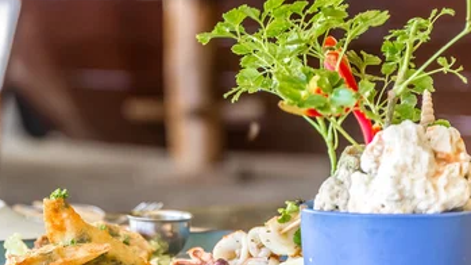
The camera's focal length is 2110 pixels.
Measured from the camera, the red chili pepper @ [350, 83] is 127 cm away.
